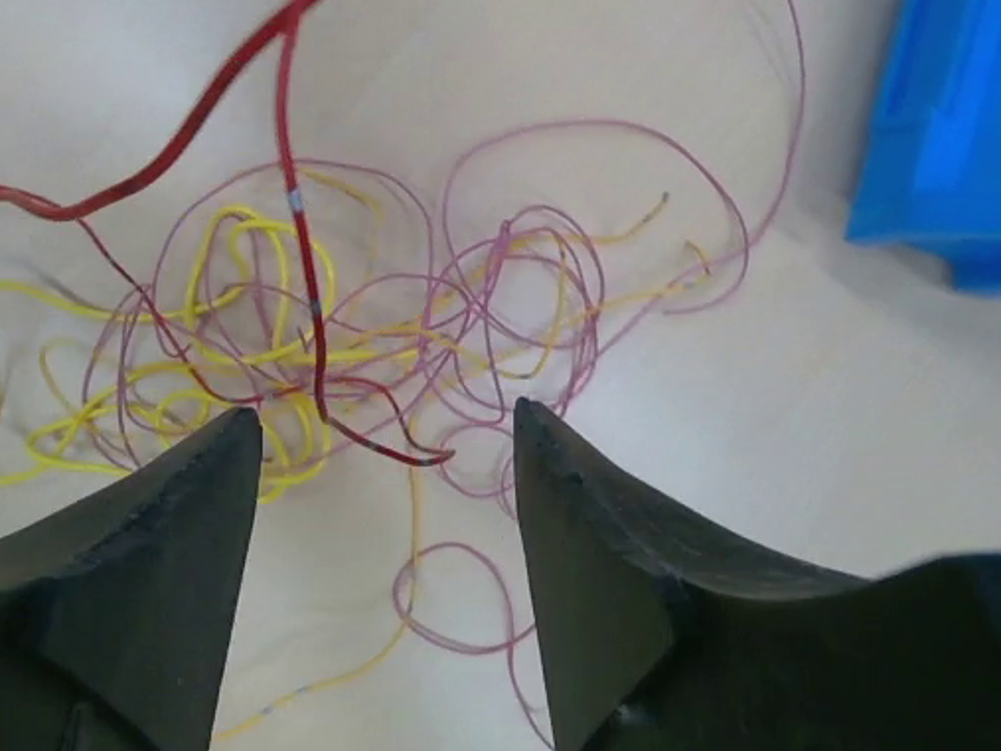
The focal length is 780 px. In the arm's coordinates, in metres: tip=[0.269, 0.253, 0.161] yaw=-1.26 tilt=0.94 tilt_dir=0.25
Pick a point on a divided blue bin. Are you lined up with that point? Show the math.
Divided blue bin: at (950, 176)
Where the gripper would land if lowered vertically: (370, 398)
Offset right in the image ≈ 0.181 m
Offset up in the image ≈ 0.067 m
Image right, in the arm's axes = (cos(yaw), sin(yaw)) = (cos(-1.26), sin(-1.26)) = (0.306, -0.952)
Image up, in the arm's axes = (-sin(yaw), cos(yaw)) = (0.952, 0.306)
Move = offset right × image right + offset up × image up = 0.181 × (0.306, -0.952) + 0.067 × (0.952, 0.306) = (0.119, -0.152) m
Goal = tip + move = (0.269, 0.253) + (0.119, -0.152) = (0.388, 0.101) m
Distance to move = √(0.119² + (-0.152)²) = 0.193 m
Lined up (within 0.02 m)? 0.193 ≥ 0.02, so no
